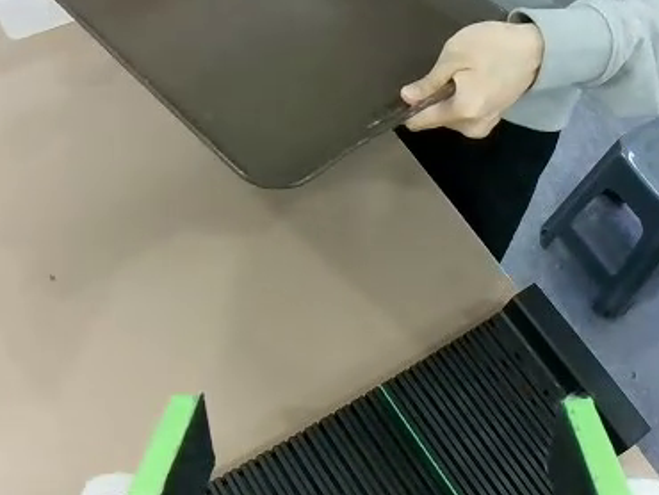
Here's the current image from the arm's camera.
Question: How far off is the grey stool seen at <656, 191> from whoever took this picture in centimeters? No need to be exact. Spell it out.
Answer: one hundred twenty-nine centimetres

Question: Say whether point <536, 296> is located less than 100 centimetres from the camera that shot this.
Answer: yes

Question: Find how much deeper point <553, 244> is than point <186, 111> in this image. Report lengths in centimeters. No need to be exact. Spell it out.
Answer: one hundred twenty centimetres

Question: Please determine whether point <205, 328> is closer to the camera than point <45, 469>.
Answer: no

